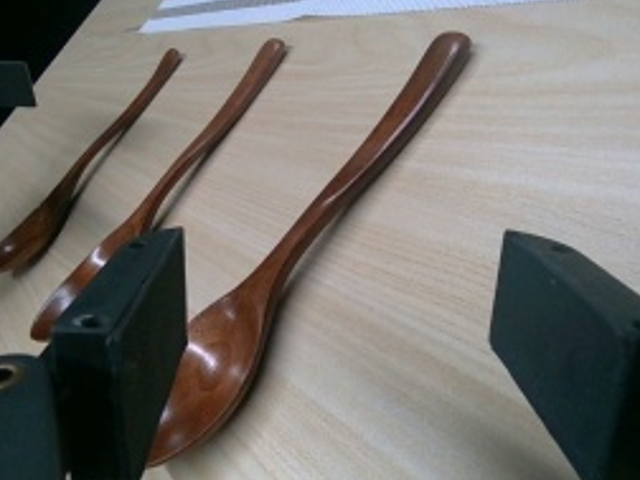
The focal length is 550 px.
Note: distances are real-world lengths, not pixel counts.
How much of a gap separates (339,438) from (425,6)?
6.79 inches

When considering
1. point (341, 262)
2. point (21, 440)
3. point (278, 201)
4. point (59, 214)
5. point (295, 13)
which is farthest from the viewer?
point (59, 214)

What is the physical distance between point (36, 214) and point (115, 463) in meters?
0.305

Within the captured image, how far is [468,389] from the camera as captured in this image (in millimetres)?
136

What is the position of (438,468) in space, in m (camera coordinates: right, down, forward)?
(0.027, 0.053, 0.131)

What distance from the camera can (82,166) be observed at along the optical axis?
0.339 metres

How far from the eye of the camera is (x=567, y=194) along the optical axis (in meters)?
0.147

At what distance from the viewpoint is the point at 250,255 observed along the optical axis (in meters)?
0.210

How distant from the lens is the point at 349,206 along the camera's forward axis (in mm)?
192

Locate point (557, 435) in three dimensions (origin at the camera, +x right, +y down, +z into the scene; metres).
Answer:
(0.034, 0.028, 0.082)

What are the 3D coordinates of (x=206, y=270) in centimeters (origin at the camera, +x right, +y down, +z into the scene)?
(-4.6, 1.2, 22.1)

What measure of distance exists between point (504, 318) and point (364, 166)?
0.323ft

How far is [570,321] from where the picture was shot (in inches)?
3.05

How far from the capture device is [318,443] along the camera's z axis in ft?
0.500

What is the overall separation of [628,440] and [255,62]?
0.248 m

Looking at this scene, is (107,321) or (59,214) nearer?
(107,321)

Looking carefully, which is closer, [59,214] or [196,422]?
[196,422]

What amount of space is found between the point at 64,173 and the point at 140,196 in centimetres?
12.2

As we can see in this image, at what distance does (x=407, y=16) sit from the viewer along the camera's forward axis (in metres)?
0.231

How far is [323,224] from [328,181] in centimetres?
1.8

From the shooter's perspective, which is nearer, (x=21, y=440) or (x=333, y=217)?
(x=21, y=440)

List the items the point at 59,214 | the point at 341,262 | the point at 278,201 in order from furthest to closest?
the point at 59,214
the point at 278,201
the point at 341,262

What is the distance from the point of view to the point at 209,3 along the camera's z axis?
0.383m
